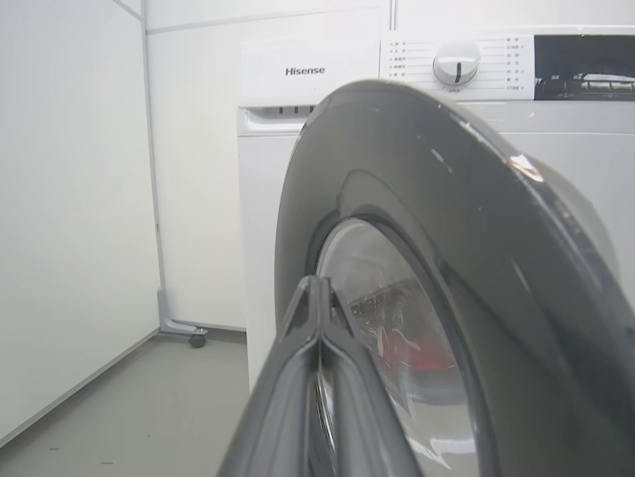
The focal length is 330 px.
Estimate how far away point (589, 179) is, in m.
0.367
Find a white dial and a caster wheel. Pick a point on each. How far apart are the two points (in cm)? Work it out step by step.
White dial: pixel (458, 53), depth ≈ 36.1 cm
Caster wheel: pixel (196, 340), depth ≈ 111.8 cm
Gap in the image plane ≈ 81.9 cm
Depth gap = 111.8 − 36.1 = 75.7 cm
Distance = √(gap in the image plane² + depth gap²) = √(81.9² + 75.7²) = 111.5 cm
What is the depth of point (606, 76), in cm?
34.1
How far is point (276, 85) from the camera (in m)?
0.430
